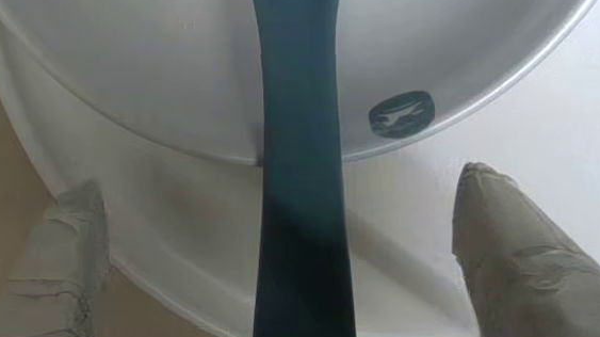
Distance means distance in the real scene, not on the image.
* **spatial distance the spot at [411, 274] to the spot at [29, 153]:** 11.9 cm
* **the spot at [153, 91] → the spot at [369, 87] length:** 4.5 cm
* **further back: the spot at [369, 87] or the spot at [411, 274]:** the spot at [411, 274]
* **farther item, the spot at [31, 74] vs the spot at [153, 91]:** the spot at [31, 74]
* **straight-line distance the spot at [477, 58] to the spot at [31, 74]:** 11.5 cm
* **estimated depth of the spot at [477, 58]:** 13.7 cm
